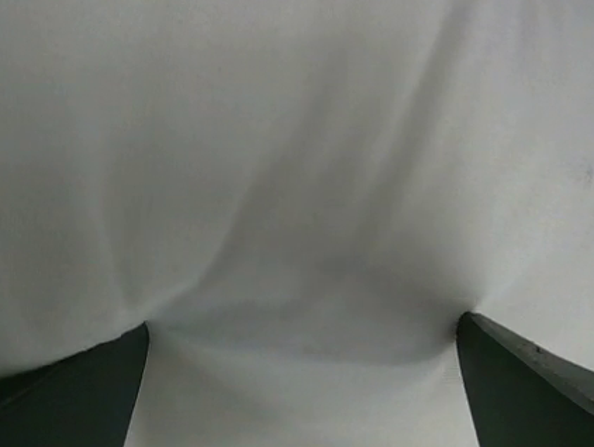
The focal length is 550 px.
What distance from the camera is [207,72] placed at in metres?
0.104

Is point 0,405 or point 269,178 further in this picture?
point 269,178

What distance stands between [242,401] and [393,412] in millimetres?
48

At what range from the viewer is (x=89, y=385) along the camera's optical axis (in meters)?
0.107

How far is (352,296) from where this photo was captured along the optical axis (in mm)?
138

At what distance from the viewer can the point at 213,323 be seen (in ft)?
0.408

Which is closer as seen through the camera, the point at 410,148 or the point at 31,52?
the point at 31,52

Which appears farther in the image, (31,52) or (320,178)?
(320,178)

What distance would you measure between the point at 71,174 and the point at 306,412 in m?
0.086

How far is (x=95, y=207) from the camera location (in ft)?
0.331

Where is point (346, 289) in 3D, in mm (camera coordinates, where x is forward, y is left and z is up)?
(137, -12, -17)

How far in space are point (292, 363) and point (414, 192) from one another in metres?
0.052

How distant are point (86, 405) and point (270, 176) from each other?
0.059m

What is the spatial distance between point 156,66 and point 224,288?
0.158 feet

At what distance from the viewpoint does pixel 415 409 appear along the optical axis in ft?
0.525

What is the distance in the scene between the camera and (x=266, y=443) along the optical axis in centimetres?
14.2

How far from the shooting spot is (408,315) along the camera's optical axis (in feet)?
0.481

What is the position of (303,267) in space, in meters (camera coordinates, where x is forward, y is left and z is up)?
(0.130, -0.001, -0.010)

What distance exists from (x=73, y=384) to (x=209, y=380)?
0.036m

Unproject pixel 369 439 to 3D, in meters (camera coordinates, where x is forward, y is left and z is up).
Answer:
(0.158, -0.021, -0.063)

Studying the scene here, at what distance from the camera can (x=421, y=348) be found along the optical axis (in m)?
0.152
